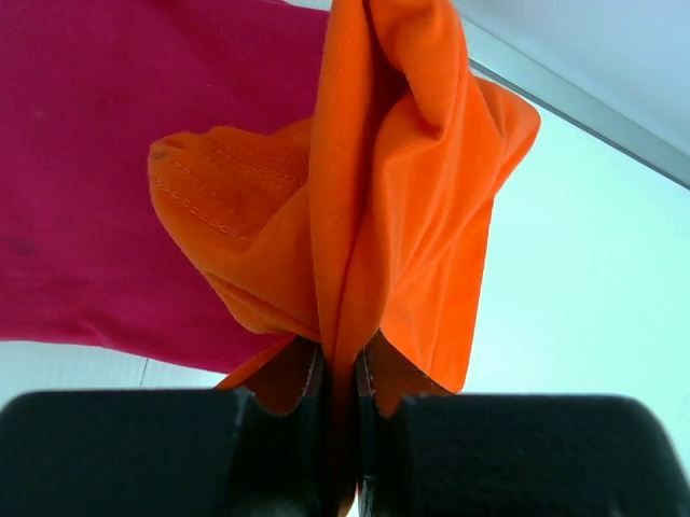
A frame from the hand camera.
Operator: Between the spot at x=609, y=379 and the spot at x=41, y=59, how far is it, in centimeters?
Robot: They're about 43.0cm apart.
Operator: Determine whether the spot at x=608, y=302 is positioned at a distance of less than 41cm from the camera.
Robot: Yep.
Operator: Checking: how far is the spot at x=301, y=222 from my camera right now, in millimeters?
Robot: That's 98mm.
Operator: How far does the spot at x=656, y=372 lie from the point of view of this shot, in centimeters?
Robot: Somewhere near 35.6cm.
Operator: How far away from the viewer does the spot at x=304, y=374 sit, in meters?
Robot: 0.086m or so.
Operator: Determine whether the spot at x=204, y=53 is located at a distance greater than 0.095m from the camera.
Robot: Yep.
